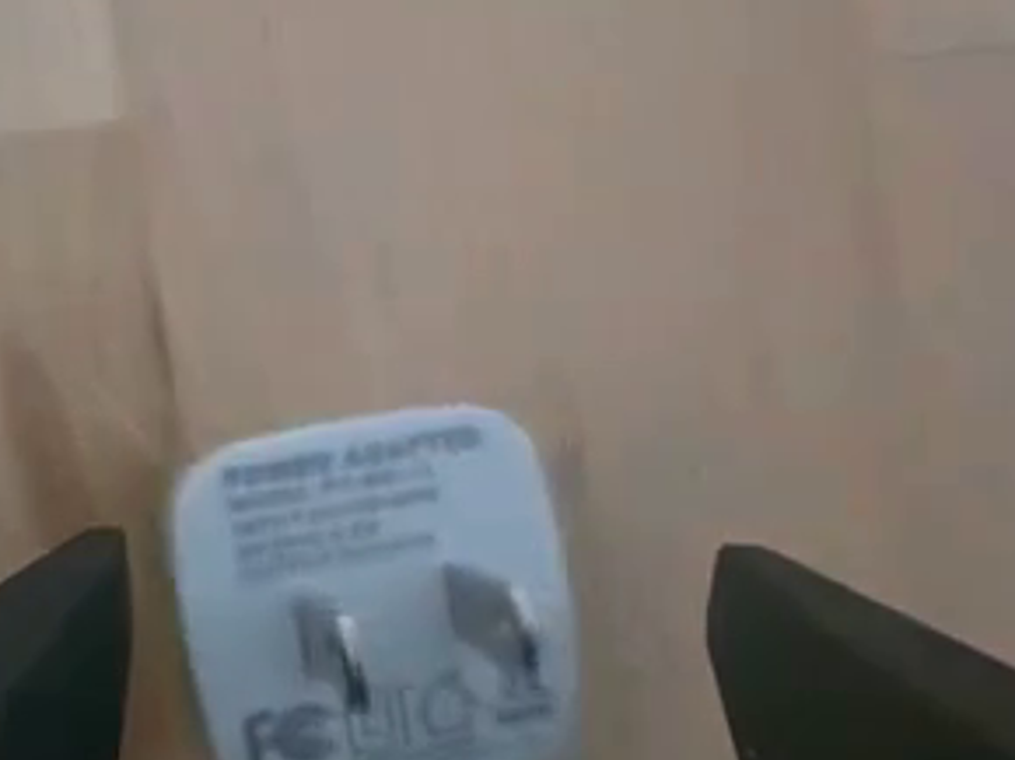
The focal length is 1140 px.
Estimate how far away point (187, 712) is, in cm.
12.4
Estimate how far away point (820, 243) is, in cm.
14.1
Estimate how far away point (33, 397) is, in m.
0.121
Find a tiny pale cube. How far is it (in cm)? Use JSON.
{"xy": [369, 607], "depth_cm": 9.2}
